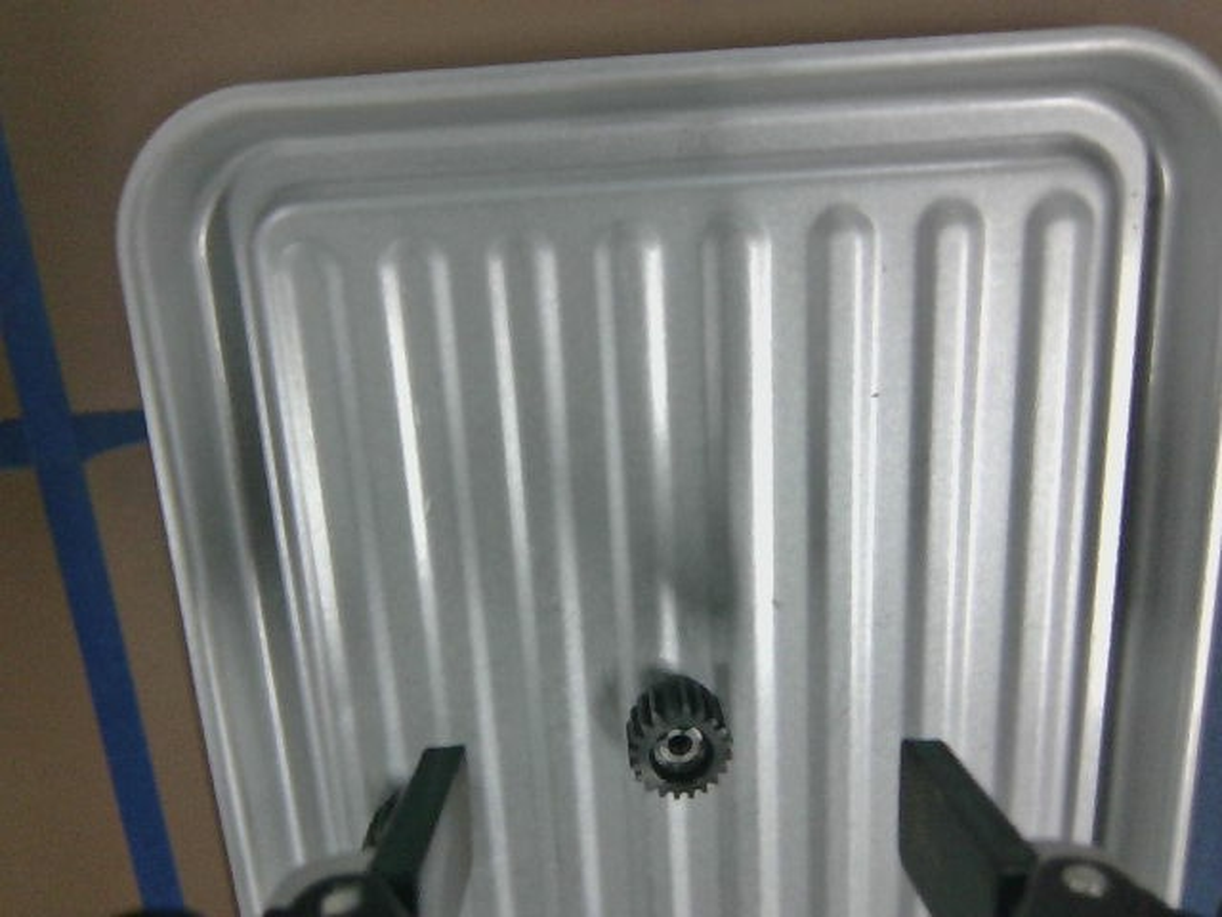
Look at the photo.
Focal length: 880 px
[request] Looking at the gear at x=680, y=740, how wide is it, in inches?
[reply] Best guess: 0.8 in.
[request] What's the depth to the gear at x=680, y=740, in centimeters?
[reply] Close to 18.4 cm.
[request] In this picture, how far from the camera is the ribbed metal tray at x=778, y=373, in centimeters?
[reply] Somewhere near 17.1 cm.
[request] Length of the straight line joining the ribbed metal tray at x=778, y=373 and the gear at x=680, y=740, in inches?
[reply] Roughly 3.1 in in a straight line.
